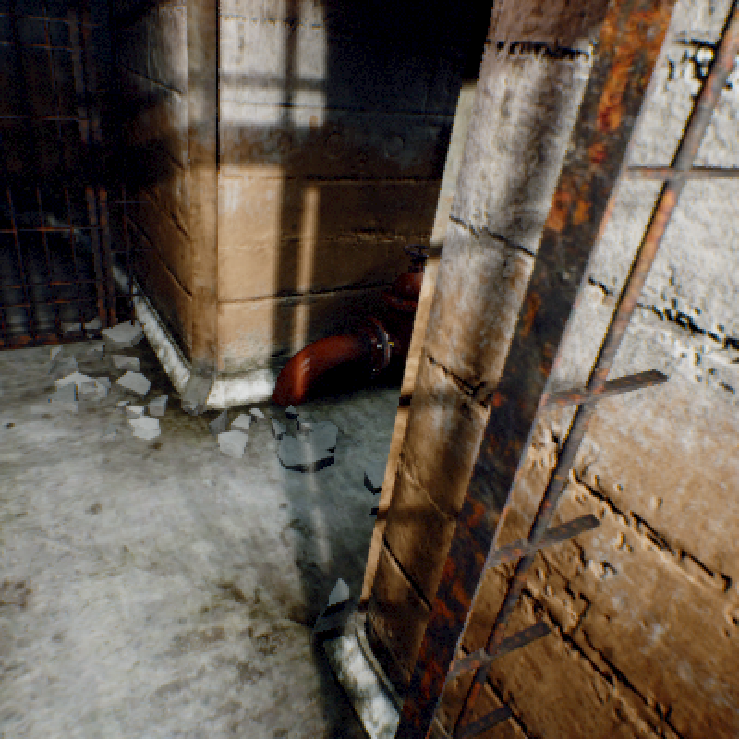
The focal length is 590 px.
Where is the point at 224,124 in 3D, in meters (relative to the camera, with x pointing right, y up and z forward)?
(-0.69, 1.13, 2.76)

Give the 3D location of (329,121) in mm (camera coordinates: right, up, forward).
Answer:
(-212, 1242, 3021)

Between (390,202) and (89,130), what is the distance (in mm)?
1750

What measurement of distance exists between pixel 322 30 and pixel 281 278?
1.20 metres

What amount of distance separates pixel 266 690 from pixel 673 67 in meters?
2.00

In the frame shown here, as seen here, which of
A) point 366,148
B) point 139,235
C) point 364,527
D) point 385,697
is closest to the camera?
point 385,697

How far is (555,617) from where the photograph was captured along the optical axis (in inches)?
48.0

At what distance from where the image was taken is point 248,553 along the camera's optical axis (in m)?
2.46

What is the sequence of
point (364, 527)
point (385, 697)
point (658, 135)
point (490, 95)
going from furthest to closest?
1. point (364, 527)
2. point (385, 697)
3. point (490, 95)
4. point (658, 135)

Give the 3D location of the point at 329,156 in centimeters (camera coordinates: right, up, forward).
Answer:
(-22, 110, 311)

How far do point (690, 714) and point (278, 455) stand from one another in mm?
2291

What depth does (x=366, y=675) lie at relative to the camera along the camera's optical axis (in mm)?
1929

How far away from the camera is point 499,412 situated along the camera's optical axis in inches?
32.5

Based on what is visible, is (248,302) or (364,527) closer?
(364,527)

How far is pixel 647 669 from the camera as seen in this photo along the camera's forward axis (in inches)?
41.3

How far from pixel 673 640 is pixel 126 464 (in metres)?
2.51

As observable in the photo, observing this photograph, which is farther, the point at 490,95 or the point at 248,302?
the point at 248,302

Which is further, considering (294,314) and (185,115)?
(294,314)

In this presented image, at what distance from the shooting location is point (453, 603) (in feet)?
3.22

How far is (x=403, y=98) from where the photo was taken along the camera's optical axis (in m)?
3.18

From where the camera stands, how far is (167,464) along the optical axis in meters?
2.88

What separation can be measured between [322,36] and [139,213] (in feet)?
6.04

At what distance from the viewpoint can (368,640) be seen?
77.6 inches
